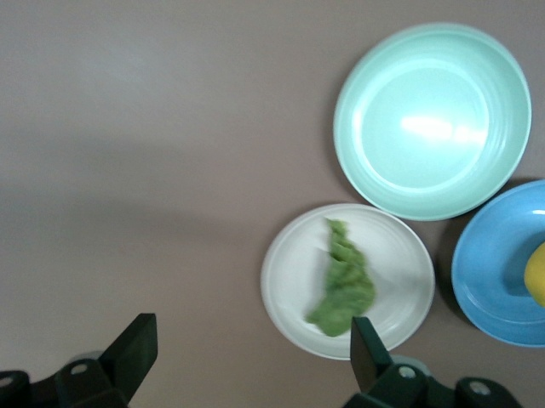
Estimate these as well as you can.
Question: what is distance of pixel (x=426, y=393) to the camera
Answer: 9.7 cm from the camera.

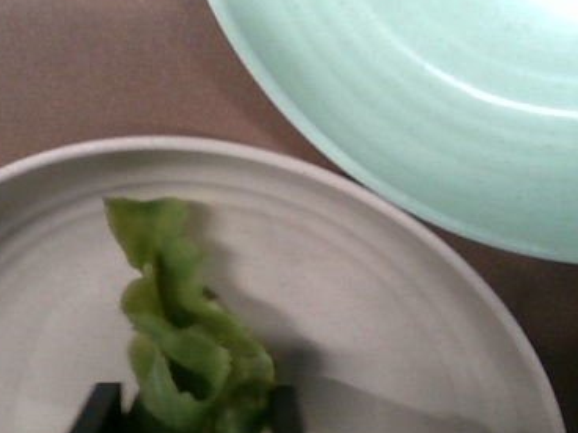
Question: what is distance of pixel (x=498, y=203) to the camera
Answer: 13.8 cm from the camera.

